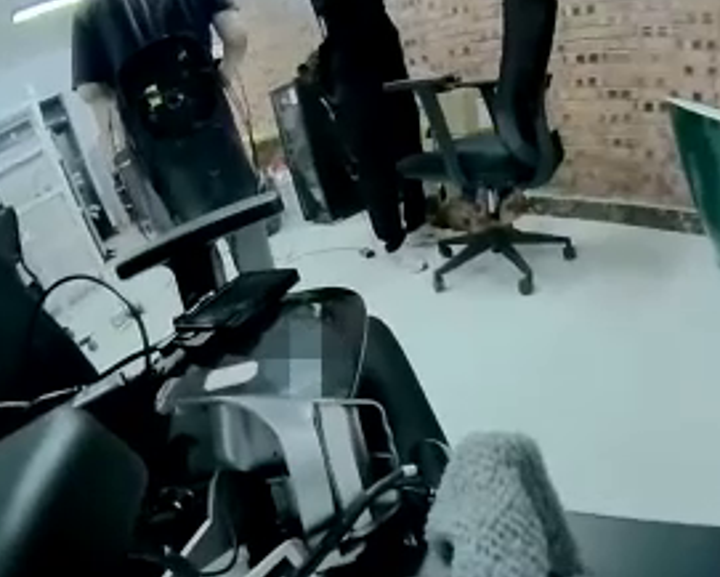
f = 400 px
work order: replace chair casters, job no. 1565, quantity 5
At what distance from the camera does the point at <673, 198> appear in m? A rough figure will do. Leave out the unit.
1.7

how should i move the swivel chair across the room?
roll it gently, watching for cables

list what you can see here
people, a black chair, cables, dark equipment, grey knitted fabric, a brick wall, a white floor

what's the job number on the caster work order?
the job number is 1565.

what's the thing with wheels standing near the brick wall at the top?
a black office chair

